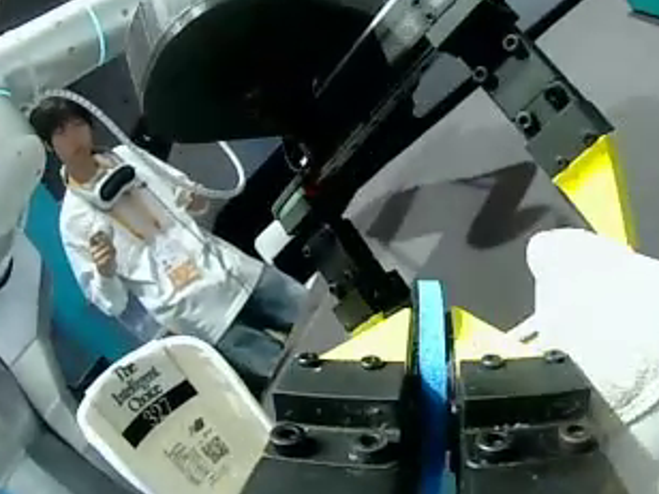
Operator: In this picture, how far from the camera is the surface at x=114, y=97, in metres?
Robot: Approx. 3.5 m.
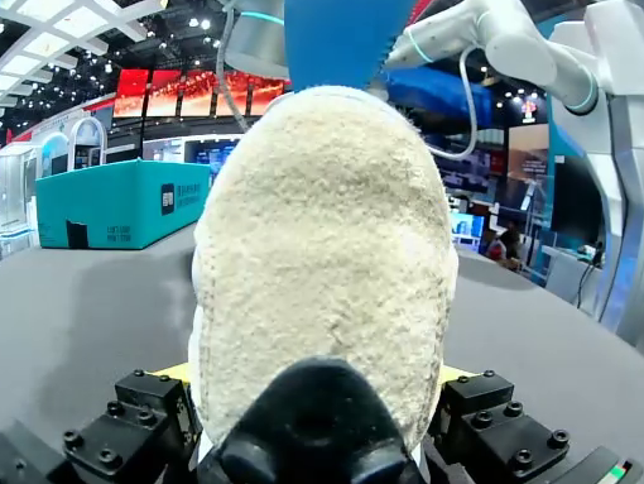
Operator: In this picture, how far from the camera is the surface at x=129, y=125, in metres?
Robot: Approx. 4.3 m.
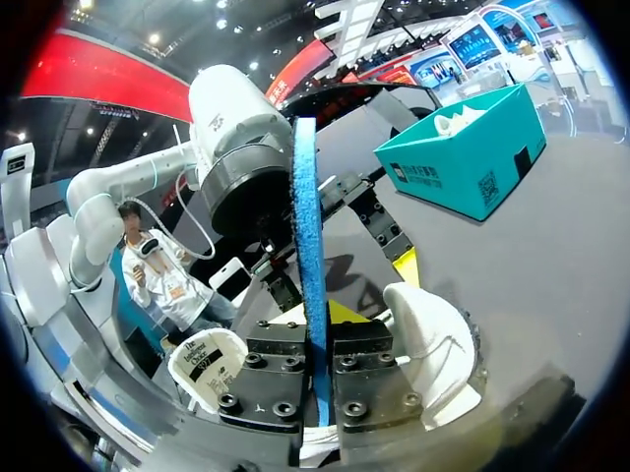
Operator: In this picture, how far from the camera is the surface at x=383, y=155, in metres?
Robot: Approx. 0.5 m.
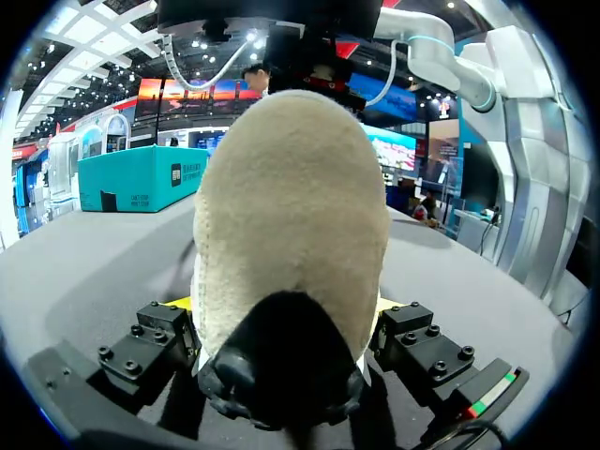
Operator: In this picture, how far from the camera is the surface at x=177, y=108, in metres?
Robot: Approx. 4.1 m.
